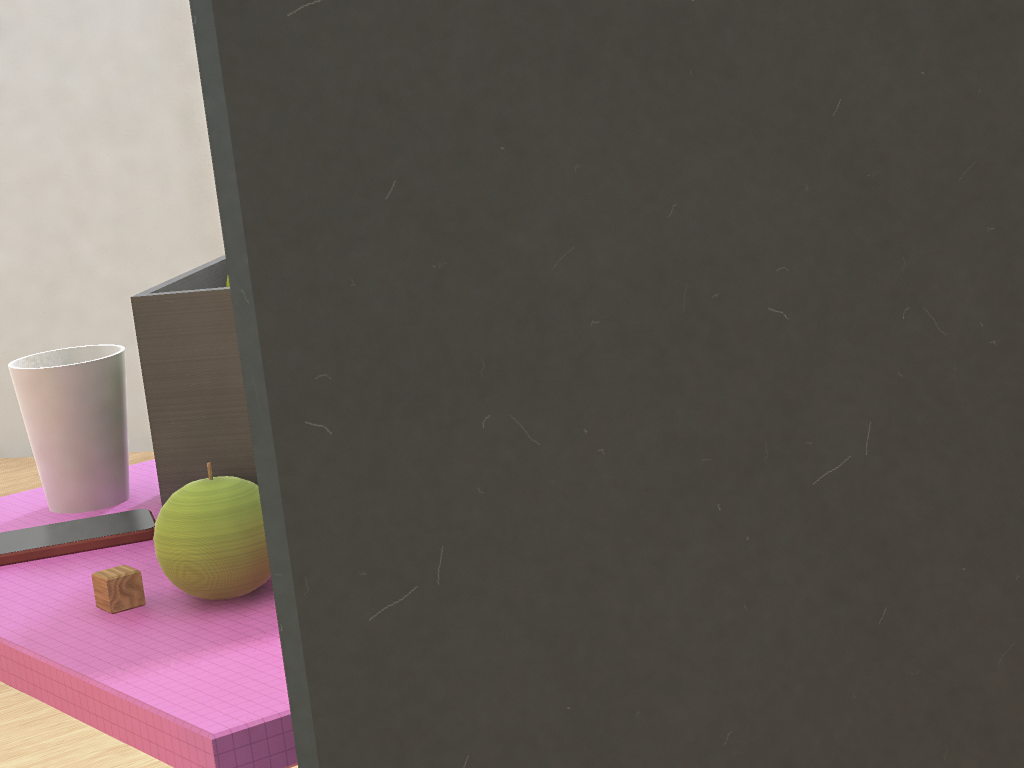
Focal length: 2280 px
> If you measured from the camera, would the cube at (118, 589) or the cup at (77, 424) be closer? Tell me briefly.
It looks like the cube is nearer.
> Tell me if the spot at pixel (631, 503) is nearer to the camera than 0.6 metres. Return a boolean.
false
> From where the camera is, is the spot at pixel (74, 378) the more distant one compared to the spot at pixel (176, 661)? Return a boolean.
true
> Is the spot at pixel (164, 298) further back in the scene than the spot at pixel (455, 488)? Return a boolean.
true
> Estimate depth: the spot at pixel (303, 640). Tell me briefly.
Somewhere near 1.00 metres.
